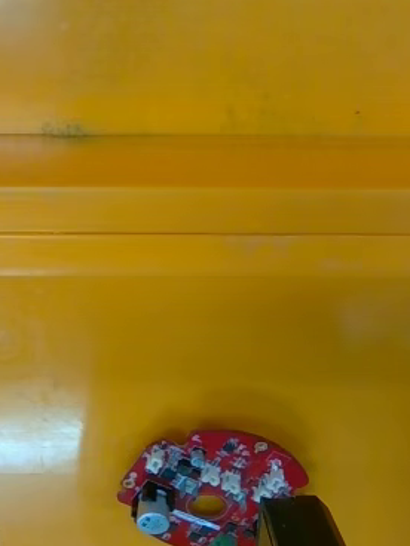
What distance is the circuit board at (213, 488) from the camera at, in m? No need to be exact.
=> 0.29 m.
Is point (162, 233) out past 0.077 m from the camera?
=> Yes.
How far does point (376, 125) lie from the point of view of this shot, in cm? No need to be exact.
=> 24 cm.
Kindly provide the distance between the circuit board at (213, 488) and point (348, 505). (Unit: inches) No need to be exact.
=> 3 in.
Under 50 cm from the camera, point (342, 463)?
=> Yes.
